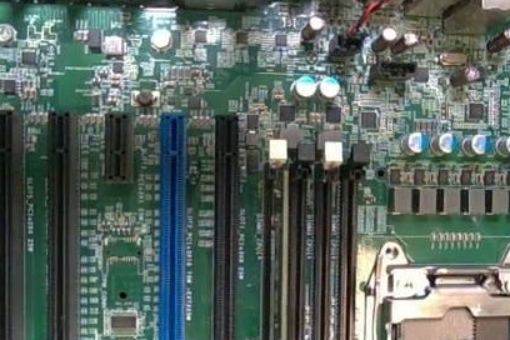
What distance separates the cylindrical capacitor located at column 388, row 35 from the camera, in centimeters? approximately 18.8cm
